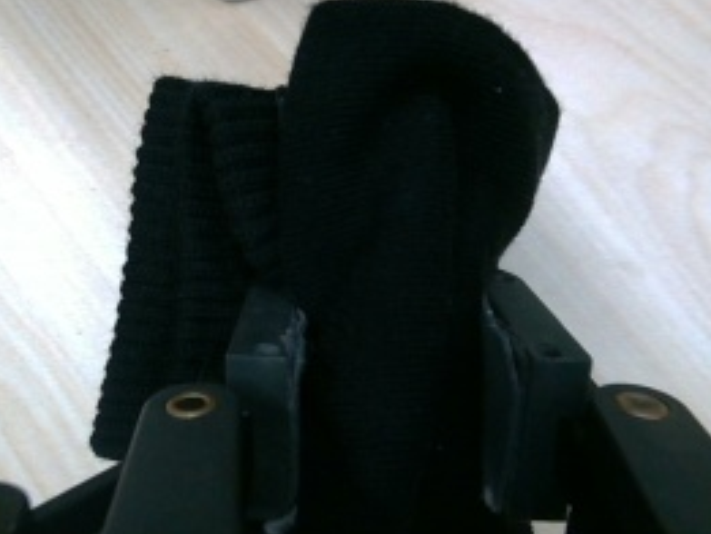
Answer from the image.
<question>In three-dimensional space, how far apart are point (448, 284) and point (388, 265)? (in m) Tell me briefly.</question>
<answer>They're about 0.010 meters apart.</answer>
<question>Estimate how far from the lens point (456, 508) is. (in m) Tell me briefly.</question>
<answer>Point (456, 508) sits about 0.093 meters away.</answer>
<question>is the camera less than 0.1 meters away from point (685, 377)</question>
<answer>no</answer>
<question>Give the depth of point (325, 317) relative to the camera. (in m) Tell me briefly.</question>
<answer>It's about 0.092 meters away.</answer>
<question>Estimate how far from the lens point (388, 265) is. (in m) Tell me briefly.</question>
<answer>Depth: 0.088 meters.</answer>
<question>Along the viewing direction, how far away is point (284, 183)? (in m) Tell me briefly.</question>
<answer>Point (284, 183) sits about 0.091 meters away.</answer>
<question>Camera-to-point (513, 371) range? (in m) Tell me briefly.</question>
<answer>Approximately 0.078 meters.</answer>
